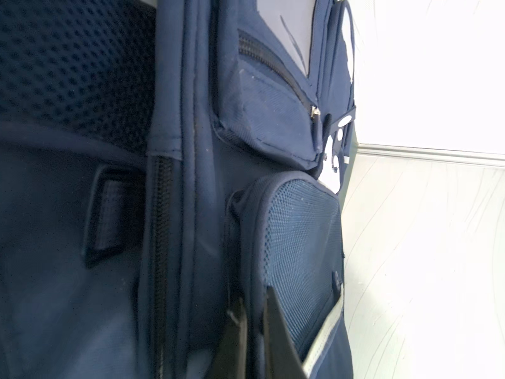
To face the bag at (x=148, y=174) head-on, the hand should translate 4 cm left and 6 cm up.
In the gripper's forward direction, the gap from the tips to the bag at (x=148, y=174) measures 1 cm.
